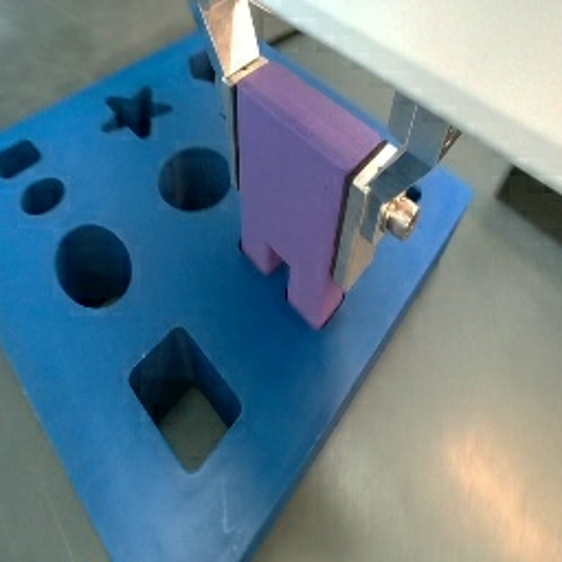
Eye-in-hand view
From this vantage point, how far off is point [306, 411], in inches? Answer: 5.5 in.
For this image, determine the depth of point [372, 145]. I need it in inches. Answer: 4.4 in.
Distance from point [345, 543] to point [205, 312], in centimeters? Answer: 10.5 cm.
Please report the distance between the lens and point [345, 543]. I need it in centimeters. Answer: 16.1 cm.
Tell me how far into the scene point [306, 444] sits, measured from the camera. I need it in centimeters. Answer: 13.4 cm.
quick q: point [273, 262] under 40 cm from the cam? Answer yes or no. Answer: Yes.
